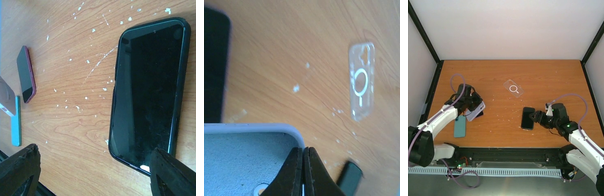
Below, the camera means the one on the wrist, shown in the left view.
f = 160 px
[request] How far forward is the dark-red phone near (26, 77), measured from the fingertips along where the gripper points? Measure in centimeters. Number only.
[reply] 31.4
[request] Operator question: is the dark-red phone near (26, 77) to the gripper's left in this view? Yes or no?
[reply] yes
